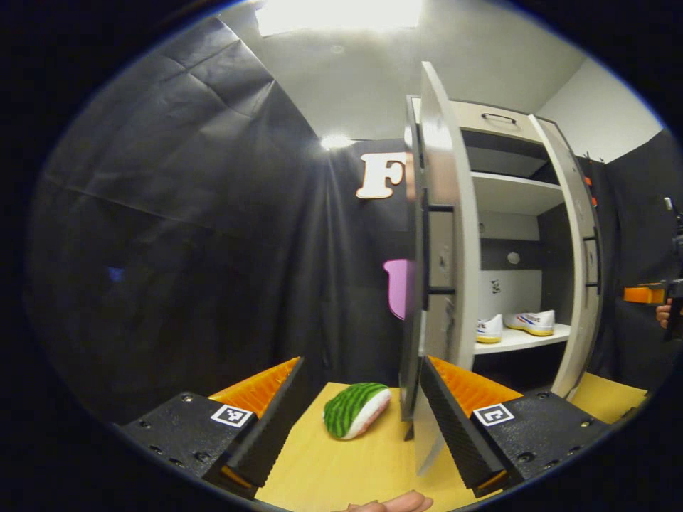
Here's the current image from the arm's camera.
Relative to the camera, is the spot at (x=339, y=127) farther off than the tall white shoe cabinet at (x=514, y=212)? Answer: Yes.
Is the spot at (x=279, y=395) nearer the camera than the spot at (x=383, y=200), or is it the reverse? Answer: spot at (x=279, y=395)
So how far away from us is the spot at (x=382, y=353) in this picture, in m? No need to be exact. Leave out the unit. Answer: 0.92
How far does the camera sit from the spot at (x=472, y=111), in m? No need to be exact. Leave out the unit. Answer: 0.44
